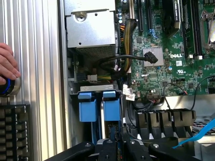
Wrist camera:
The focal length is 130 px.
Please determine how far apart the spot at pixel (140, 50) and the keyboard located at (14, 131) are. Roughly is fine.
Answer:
35 cm
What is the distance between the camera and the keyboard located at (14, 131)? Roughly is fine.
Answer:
30 cm
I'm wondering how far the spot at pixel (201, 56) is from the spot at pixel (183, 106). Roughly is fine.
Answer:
12 cm
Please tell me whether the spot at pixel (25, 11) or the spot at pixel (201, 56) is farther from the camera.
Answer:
the spot at pixel (25, 11)
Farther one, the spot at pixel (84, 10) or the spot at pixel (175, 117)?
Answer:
the spot at pixel (175, 117)
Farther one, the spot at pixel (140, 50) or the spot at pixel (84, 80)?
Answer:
the spot at pixel (140, 50)
